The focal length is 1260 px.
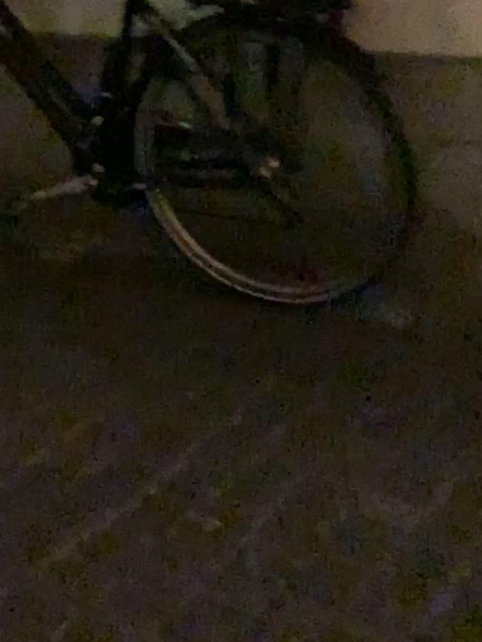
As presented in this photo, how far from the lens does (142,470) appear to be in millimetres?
2287

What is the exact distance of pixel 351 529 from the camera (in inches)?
83.4

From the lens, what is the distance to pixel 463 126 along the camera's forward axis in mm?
2902

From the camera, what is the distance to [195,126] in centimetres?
307

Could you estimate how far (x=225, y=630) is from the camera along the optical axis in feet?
6.19

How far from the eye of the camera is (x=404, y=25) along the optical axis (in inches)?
107

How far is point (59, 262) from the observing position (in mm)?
3197

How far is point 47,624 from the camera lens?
1901 mm

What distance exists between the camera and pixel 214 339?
9.16 feet
